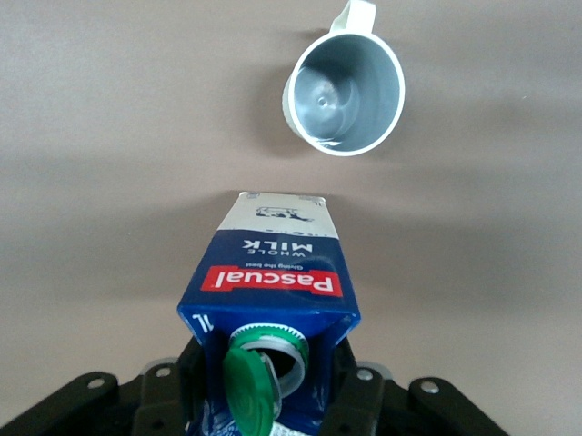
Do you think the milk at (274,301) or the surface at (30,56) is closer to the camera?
the milk at (274,301)

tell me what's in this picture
a black gripper is holding an open pascual carton near an empty mug on a plain greyish surface.

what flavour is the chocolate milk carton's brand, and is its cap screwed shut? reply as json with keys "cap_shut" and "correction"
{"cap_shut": false, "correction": "the carton is labelled whole milk, not chocolate milk, and its cap is flipped open"}

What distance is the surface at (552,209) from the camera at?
38.5 cm

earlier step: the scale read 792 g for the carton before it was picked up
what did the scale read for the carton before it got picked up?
the scale read 792 g.

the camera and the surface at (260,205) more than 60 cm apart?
nope

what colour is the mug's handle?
the mug's handle is white.

